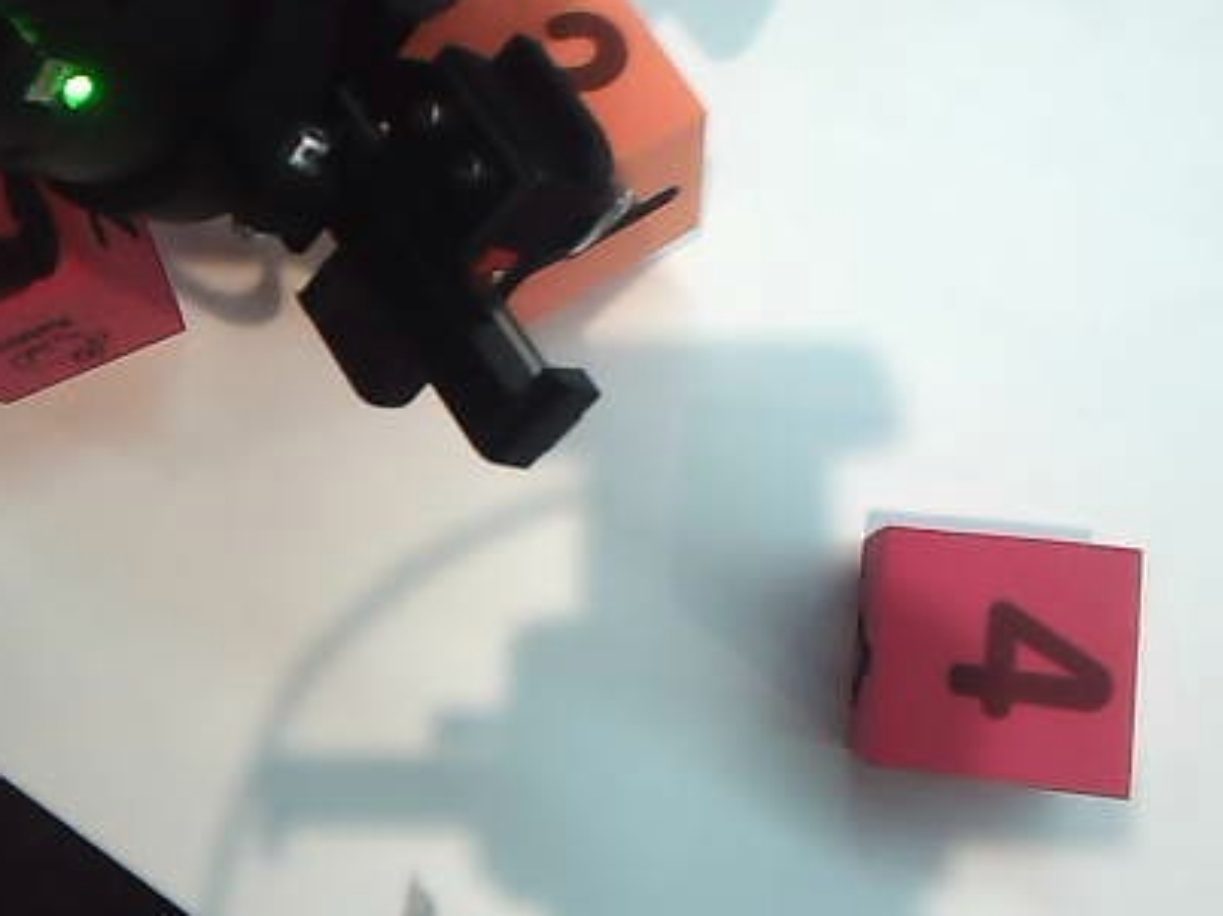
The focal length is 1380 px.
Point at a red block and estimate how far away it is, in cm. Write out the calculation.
Pixel: (1002, 640)
Endpoints: (862, 649), (1135, 672)
Apparent size = √((1135 − 862)² + (672 − 649)²) = 274 px
Actual size ≈ 5.3 cm
Depth = focal length × actual size / apparent size = 1380 × 5.3 / 274 = 26.7 cm
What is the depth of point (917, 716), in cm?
27.8
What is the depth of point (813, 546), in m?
0.334
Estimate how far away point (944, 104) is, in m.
0.346
